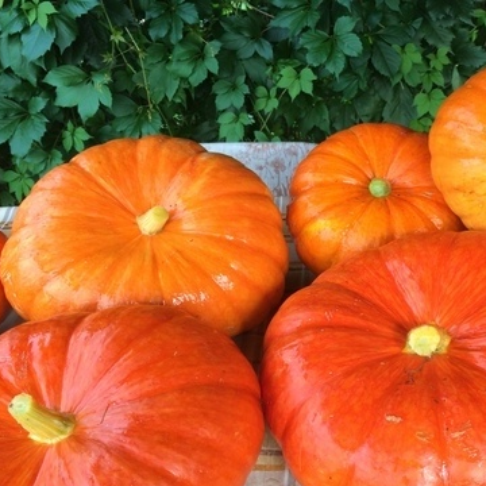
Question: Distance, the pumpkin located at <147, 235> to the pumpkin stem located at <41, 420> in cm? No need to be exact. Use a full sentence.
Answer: Going straight from the pumpkin located at <147, 235> to the pumpkin stem located at <41, 420> covers 29 centimeters.

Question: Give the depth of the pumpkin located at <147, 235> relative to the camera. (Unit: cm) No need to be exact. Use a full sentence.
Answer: The depth at the pumpkin located at <147, 235> is 105 centimeters.

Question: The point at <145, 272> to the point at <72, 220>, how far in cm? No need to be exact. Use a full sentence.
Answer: A string stretched from the point at <145, 272> to the point at <72, 220> would measure 11 centimeters.

